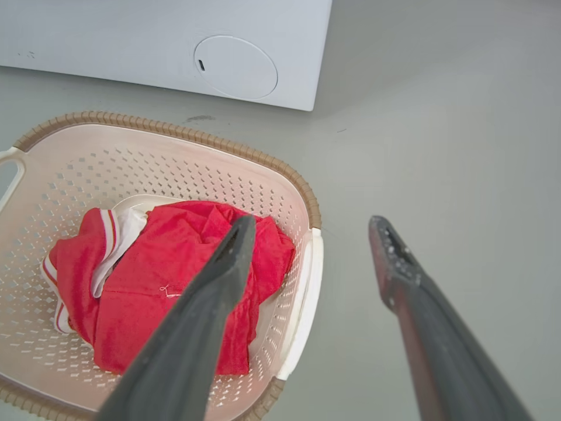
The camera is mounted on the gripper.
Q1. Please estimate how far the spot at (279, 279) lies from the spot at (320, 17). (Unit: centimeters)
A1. About 30.5 cm.

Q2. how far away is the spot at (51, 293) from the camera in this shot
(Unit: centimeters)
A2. About 34.2 cm.

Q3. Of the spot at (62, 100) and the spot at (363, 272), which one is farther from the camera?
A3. The spot at (62, 100).

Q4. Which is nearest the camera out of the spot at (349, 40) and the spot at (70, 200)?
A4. The spot at (70, 200).

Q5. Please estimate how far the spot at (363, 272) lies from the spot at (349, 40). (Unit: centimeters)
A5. About 47.6 cm.

